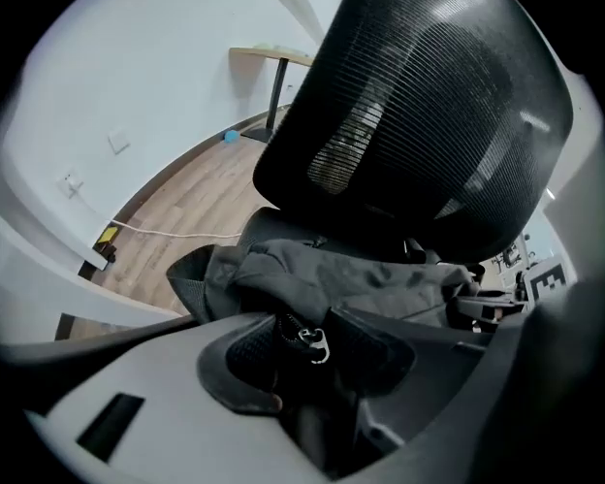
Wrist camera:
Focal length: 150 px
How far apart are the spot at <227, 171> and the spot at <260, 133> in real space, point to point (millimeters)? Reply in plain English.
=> A string stretched from the spot at <227, 171> to the spot at <260, 133> would measure 613 millimeters.
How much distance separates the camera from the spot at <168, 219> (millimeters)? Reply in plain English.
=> Looking through the camera, the spot at <168, 219> is about 544 millimeters away.
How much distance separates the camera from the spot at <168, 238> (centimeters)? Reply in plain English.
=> In camera coordinates, the spot at <168, 238> has a depth of 50.9 centimeters.
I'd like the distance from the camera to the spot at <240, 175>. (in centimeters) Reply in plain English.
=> Along the camera's viewing axis, the spot at <240, 175> is 80.4 centimeters out.
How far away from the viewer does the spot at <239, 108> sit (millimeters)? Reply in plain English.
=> The distance between the lens and the spot at <239, 108> is 911 millimeters.
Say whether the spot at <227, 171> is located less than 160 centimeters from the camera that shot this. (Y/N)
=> Y
